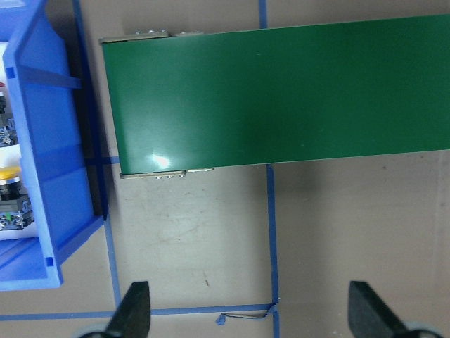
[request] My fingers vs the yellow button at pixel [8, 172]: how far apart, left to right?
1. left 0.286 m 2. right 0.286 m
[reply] 1
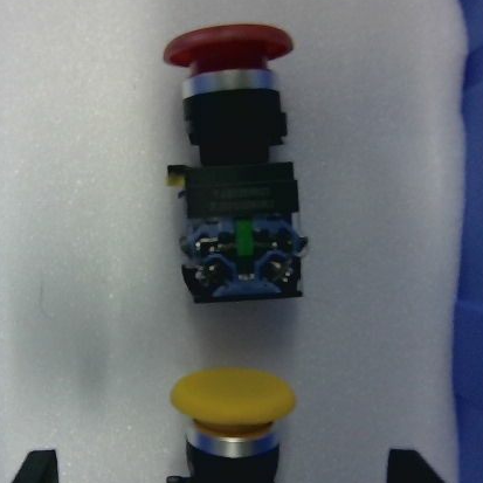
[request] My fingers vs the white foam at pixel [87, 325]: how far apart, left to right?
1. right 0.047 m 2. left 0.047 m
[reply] 2
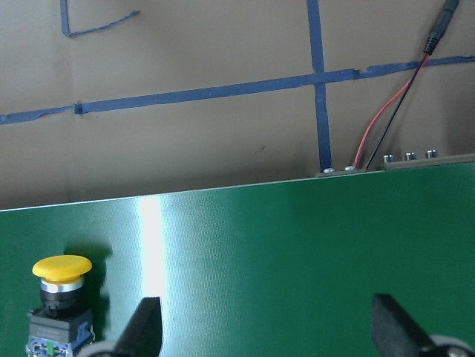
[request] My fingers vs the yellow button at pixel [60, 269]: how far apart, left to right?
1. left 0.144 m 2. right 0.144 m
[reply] 1
